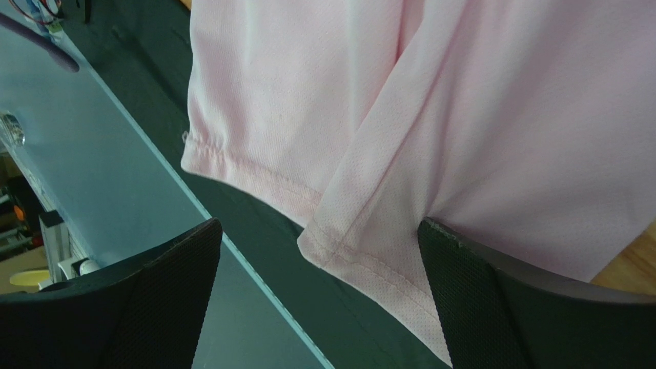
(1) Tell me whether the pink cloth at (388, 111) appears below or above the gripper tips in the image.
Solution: The pink cloth at (388, 111) appears above the gripper tips in the image.
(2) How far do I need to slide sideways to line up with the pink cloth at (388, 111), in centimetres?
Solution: Roughly 2.6 centimetres to the right.
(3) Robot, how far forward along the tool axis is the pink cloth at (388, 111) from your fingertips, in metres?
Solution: Around 0.024 metres forward.
